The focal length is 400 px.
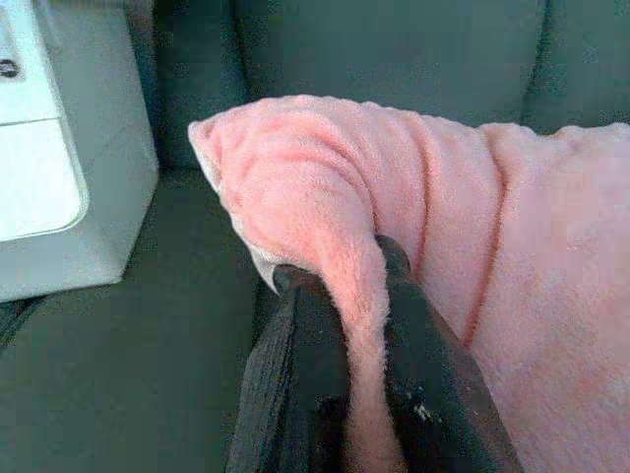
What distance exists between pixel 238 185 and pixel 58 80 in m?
0.261

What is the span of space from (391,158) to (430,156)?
0.50 inches

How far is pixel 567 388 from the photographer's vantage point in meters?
0.074

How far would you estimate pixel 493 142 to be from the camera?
131 mm

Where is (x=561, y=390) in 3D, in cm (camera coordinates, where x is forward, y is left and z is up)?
(7.4, -4.5, -2.9)

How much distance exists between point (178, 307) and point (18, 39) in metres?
0.252

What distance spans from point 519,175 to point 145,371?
12.87 inches

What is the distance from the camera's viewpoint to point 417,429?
0.054 metres

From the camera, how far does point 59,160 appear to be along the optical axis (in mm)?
280

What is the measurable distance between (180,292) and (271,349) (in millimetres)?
383

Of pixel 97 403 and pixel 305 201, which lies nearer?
pixel 305 201

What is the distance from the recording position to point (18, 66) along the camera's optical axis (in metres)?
0.257

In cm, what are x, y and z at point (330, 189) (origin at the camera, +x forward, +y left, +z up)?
(8.9, -0.3, 1.0)

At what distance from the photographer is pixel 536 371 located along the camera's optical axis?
3.08 inches

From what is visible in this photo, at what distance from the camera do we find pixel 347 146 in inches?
4.24

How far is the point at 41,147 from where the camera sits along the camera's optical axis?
10.82 inches

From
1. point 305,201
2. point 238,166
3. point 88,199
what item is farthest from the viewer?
point 88,199

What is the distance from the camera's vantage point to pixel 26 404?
0.294m

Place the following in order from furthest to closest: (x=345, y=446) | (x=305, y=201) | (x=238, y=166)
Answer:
(x=238, y=166) > (x=305, y=201) > (x=345, y=446)

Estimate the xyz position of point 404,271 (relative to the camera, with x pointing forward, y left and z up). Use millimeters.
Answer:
(75, -16, -7)

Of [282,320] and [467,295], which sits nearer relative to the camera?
[282,320]

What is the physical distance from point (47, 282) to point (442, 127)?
15.35 inches
